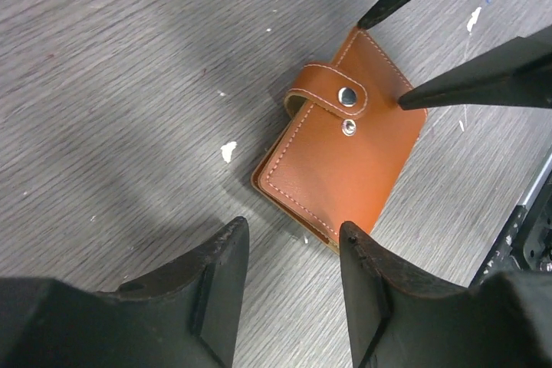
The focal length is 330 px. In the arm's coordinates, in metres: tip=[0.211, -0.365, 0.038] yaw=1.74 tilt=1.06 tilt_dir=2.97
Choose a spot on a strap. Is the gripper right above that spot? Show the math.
Strap: pixel (321, 80)
Spot straight below the gripper: (271, 224)
Gap right in the picture ≈ 0.012 m
Gap up in the picture ≈ 0.068 m
Picture right, in the arm's axes = (cos(yaw), sin(yaw)) = (cos(1.74), sin(1.74)) = (-0.168, 0.986)
Picture up, in the arm's axes = (-sin(yaw), cos(yaw)) = (-0.986, -0.168)
Move = gap right × picture right + gap up × picture up = 0.012 × (-0.168, 0.986) + 0.068 × (-0.986, -0.168) = (-0.069, 0.000) m
Goal = tip + move = (0.211, -0.365) + (-0.069, 0.000) = (0.142, -0.365) m
Length of the move = √((-0.069)² + 0.000²) = 0.069 m
Lined up (within 0.02 m)? 0.069 ≥ 0.02, so no
